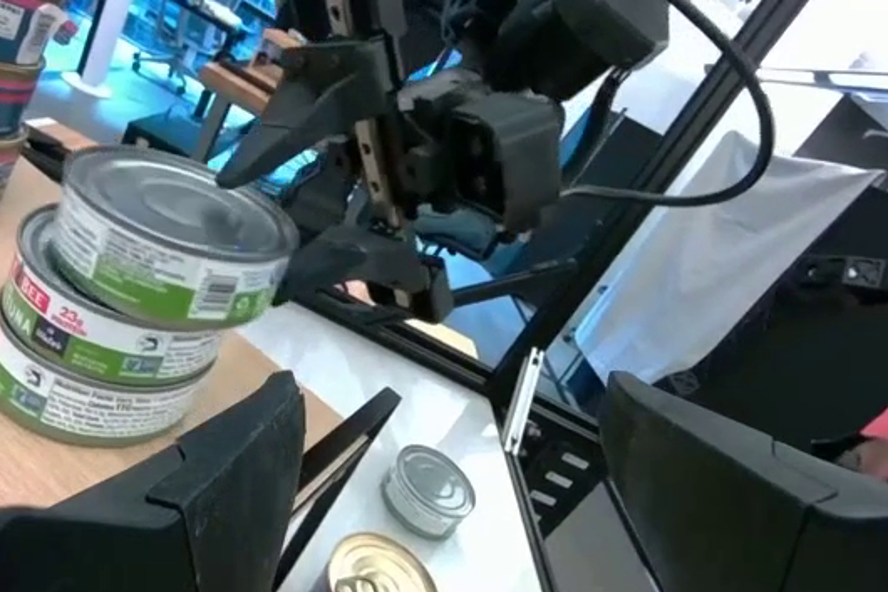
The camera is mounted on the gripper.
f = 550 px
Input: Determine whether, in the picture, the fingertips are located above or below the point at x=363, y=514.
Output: above
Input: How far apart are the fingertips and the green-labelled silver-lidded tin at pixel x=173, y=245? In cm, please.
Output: 12.0
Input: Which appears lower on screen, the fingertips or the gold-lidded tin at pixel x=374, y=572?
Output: the gold-lidded tin at pixel x=374, y=572
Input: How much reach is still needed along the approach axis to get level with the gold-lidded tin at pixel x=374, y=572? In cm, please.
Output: 19.4
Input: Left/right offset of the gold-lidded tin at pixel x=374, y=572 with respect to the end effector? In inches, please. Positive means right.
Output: -1.1
